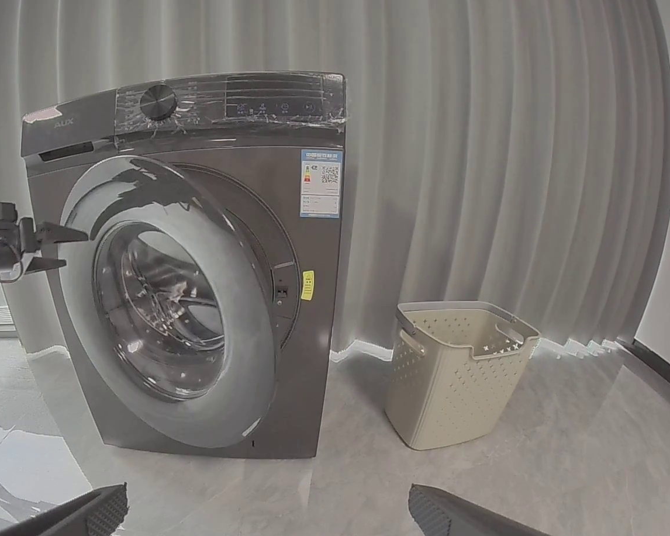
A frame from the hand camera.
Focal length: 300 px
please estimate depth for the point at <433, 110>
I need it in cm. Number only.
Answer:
105.3
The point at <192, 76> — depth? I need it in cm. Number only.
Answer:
43.2
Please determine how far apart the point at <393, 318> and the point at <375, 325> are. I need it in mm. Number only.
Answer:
83
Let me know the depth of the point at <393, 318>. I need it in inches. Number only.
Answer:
49.7
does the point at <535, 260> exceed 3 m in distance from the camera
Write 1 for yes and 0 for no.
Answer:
0
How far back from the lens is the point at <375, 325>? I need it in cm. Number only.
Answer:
128.3
